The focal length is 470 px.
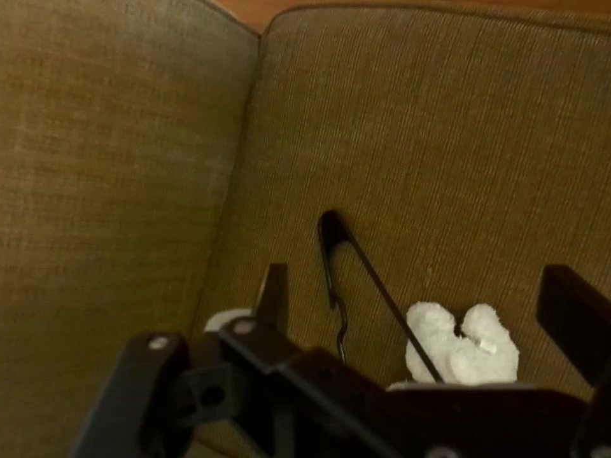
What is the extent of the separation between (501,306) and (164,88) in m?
0.421

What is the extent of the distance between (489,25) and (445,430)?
48.2 cm

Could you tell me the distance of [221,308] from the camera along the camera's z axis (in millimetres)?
615

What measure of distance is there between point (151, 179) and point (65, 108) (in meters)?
0.112

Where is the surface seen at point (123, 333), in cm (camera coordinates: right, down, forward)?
(-21.1, 12.2, 55.0)

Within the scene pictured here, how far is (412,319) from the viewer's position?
467 mm

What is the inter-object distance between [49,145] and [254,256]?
253 millimetres

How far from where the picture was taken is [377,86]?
51.4 cm

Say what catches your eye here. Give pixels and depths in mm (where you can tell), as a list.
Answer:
- clothing hanger [389, 296]
- backrest [77, 165]: 475 mm

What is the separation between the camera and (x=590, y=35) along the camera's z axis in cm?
42.4

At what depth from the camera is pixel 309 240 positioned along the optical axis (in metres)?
0.557

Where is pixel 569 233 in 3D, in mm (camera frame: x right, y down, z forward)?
(247, 5, 428)

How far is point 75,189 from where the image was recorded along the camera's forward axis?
1.568 ft

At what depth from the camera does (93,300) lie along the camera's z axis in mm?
514

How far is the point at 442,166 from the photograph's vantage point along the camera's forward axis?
1.582 feet

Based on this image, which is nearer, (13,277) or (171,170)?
(13,277)

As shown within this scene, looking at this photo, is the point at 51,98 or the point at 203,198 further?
the point at 203,198
